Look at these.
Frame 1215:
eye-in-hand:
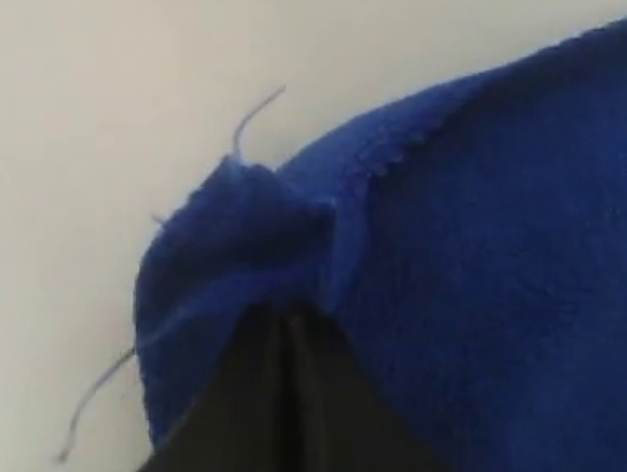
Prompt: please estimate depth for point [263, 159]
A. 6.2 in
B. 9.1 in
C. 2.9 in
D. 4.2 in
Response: A

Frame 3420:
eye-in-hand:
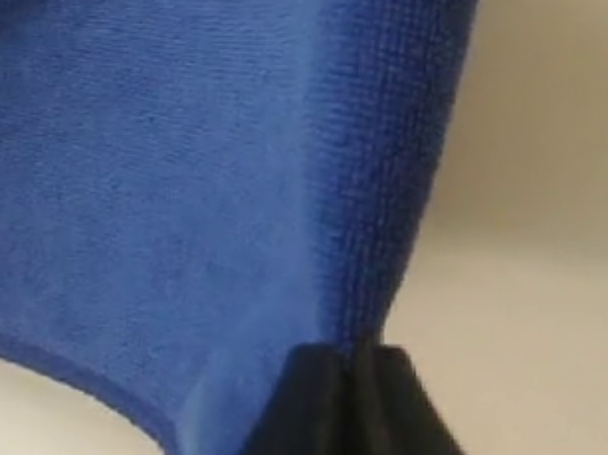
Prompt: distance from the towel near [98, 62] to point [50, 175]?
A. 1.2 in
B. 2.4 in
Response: A

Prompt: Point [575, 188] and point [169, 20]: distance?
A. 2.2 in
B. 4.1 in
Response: B

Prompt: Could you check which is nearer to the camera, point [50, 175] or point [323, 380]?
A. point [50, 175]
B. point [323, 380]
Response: B

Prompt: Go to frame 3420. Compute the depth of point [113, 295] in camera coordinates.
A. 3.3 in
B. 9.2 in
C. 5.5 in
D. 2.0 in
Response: B

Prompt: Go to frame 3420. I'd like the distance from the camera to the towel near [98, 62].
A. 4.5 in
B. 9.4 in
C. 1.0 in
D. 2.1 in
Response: B

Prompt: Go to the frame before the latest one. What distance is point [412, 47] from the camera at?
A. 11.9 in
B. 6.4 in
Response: B

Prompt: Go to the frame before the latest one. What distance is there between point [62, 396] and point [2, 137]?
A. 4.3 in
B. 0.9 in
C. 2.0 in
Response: C

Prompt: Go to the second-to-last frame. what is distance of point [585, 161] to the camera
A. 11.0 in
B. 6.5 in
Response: B

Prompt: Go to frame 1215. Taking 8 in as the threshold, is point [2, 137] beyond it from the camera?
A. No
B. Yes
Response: A

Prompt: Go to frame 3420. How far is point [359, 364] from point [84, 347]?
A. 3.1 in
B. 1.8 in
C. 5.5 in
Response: C

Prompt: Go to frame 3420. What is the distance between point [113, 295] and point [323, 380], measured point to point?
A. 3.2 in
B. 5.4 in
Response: B

